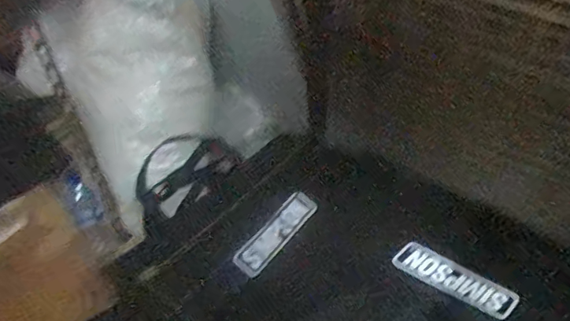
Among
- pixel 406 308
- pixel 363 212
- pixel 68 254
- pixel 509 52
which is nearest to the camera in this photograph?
pixel 509 52

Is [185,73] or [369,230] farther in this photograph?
[185,73]

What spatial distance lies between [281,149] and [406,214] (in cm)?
37.7

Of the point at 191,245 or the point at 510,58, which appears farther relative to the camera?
the point at 191,245

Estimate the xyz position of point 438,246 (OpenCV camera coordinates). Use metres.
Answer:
(0.342, 0.193, 1.099)

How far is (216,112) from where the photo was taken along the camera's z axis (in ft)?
4.639

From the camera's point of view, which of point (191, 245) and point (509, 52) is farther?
point (191, 245)

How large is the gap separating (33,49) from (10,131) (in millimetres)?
355

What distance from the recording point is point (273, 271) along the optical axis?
118.9 cm

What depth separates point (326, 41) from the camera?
3.668ft

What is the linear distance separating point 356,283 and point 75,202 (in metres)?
0.745

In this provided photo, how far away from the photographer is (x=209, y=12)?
1.390m

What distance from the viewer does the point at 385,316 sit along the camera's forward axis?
41.25 inches

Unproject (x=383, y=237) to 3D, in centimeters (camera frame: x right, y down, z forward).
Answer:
(22.2, 17.6, 111.5)

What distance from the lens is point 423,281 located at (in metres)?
1.035

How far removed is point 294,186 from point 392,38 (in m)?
0.433

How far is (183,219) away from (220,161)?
19.9 cm

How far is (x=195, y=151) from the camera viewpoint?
1379 mm

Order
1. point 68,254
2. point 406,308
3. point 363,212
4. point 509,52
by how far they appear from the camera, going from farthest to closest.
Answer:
point 68,254 → point 363,212 → point 406,308 → point 509,52

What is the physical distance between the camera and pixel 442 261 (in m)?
1.066

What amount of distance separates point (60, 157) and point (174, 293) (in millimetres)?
438

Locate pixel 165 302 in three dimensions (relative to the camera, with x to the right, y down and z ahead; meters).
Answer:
(-0.295, 0.351, 1.214)

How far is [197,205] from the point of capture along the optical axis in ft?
4.403
